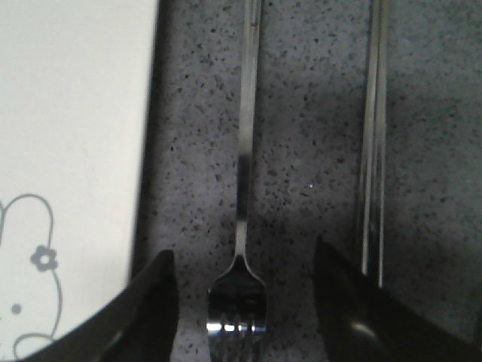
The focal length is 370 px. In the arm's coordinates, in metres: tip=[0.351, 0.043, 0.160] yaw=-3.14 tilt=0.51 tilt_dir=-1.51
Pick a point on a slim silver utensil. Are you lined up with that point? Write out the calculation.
Slim silver utensil: at (236, 311)
Going straight down, the gripper lands at: (250, 262)
Gap right in the image ≈ -0.005 m
Gap up in the image ≈ -0.017 m
Image right, in the arm's axes = (cos(yaw), sin(yaw)) = (cos(-3.14), sin(-3.14)) = (-1.000, -0.002)
Image up, in the arm's axes = (-sin(yaw), cos(yaw)) = (0.002, -1.000)
Move = gap right · image right + gap up · image up = -0.005 · (-1.000, -0.002) + (-0.017) · (0.002, -1.000) = (0.005, 0.017) m
Goal = tip + move = (0.351, 0.043) + (0.005, 0.017) = (0.356, 0.060) m
Length of the move = √(0.005² + 0.017²) = 0.018 m
Lined up (within 0.02 m)? 0.018 < 0.02, so yes
